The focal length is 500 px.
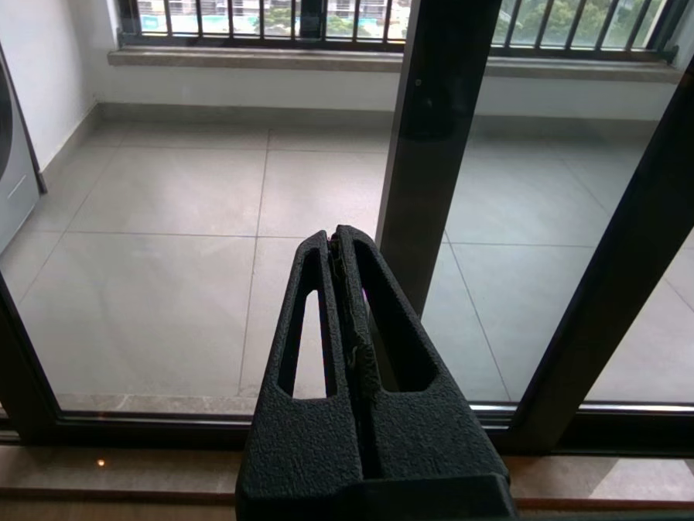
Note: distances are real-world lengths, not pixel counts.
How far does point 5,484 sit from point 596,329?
1.01 meters

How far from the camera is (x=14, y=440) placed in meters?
0.87

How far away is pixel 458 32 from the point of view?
51.0cm

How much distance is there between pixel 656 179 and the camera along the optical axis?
613mm

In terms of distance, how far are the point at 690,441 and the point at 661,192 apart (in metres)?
0.63

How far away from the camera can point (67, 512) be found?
2.621 feet

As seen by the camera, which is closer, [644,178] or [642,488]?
[644,178]

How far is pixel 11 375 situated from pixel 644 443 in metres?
1.13

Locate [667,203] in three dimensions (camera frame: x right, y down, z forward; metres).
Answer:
(0.384, -0.069, 0.639)

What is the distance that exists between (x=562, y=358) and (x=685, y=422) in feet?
1.22

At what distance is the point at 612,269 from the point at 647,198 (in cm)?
11.0

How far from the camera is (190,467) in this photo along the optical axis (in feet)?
2.88

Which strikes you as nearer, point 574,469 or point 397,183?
point 397,183

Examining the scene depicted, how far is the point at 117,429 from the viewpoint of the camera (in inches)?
34.13

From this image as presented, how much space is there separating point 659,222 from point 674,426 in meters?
0.53

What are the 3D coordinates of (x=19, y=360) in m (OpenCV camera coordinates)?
(-0.508, 0.156, 0.719)

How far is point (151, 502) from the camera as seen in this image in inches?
32.92

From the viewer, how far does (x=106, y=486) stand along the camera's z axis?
83.0cm

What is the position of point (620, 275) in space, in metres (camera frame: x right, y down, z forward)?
(0.365, 0.020, 0.705)

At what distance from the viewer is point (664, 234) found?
26.46 inches
